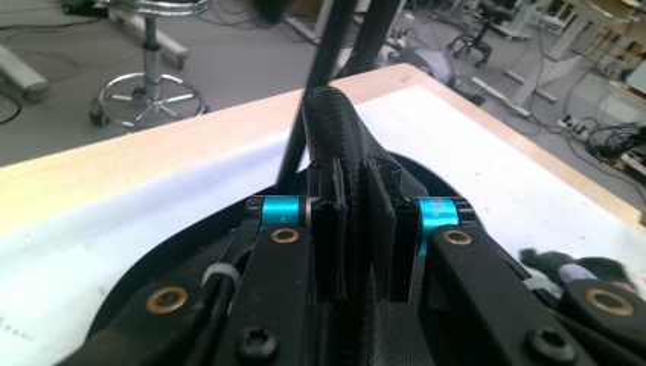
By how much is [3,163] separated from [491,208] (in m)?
1.222

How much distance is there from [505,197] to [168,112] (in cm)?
111.5

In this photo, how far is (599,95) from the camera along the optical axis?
10.241 ft

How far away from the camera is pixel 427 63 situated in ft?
5.981

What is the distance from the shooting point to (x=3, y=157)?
937 millimetres

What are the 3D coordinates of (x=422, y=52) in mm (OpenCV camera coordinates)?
(557, -731, 1845)

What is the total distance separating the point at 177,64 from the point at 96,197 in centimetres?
149.5

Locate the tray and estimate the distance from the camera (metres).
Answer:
[171, 255], 0.193 metres

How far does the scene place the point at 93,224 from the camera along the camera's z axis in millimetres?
212

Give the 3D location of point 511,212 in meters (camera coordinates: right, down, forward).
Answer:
(0.207, 0.033, 0.363)

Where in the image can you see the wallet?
[335, 127]

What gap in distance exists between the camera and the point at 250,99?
59.24 inches

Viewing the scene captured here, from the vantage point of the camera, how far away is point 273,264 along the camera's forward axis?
62 mm

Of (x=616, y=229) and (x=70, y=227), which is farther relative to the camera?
(x=616, y=229)

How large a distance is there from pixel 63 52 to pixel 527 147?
1.688 metres

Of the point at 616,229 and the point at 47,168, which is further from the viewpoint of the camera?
the point at 616,229

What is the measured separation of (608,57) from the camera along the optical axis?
3.669 meters

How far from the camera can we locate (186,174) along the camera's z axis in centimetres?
26.8

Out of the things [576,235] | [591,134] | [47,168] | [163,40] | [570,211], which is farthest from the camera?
[591,134]
